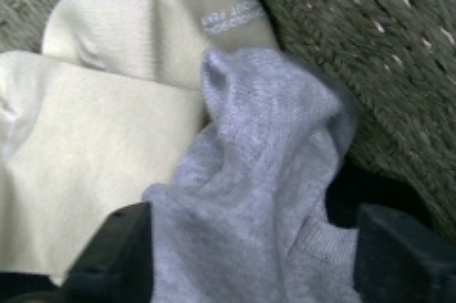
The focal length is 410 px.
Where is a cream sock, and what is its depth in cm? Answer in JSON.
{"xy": [140, 35], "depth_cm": 14.6}
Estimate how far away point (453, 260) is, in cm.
7.4
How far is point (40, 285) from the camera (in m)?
0.156
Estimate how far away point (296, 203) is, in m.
0.150
